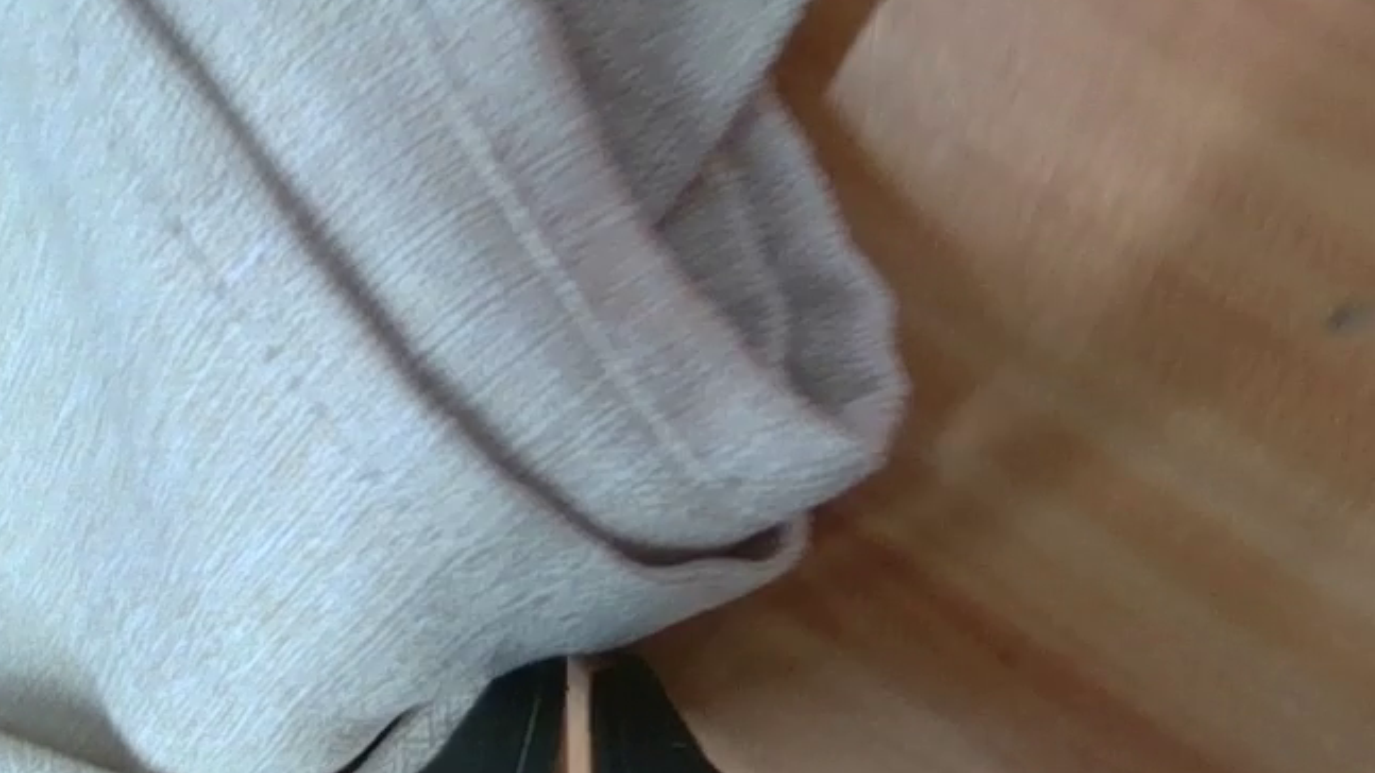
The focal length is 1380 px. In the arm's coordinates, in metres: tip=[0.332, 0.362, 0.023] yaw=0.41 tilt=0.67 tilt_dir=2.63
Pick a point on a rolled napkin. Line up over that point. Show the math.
Rolled napkin: at (292, 306)
Where the gripper would land: (590, 664)
Error right in the picture ≈ -0.017 m
Error up in the picture ≈ 0.043 m
Picture right, in the arm's axes = (cos(yaw), sin(yaw)) = (cos(0.41), sin(0.41)) = (0.917, 0.399)
Picture up, in the arm's axes = (-sin(yaw), cos(yaw)) = (-0.399, 0.917)
Move = error right * picture right + error up * picture up = -0.017 * (0.917, 0.399) + 0.043 * (-0.399, 0.917) = (-0.033, 0.033) m
Goal = tip + move = (0.332, 0.362) + (-0.033, 0.033) = (0.299, 0.395) m
Length of the move = sqrt((-0.033)^2 + 0.033^2) = 0.047 m
Lined up already (within 0.02 m)? 0.047 >= 0.02, so no
